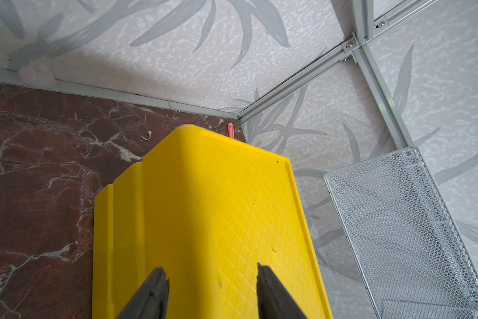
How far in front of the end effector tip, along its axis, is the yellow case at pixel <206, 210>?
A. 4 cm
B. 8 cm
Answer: A
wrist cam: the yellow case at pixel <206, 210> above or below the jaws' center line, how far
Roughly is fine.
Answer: Up by 1 cm
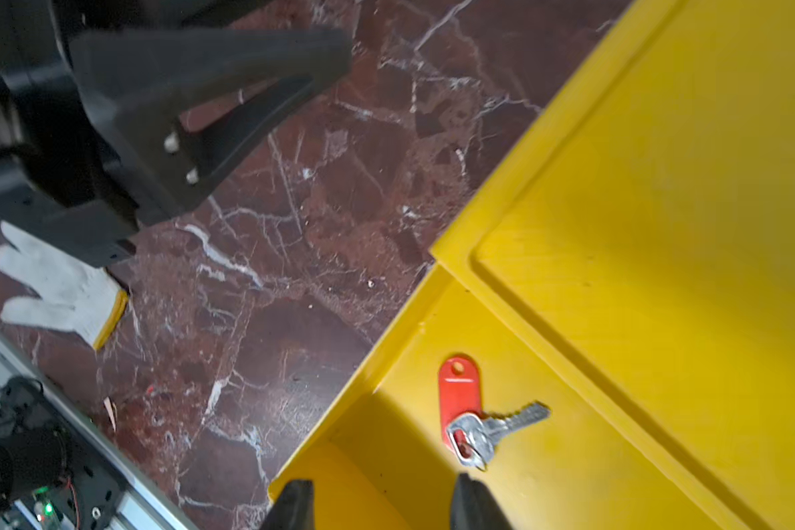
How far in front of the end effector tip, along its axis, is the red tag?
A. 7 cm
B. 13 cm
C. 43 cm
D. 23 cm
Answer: B
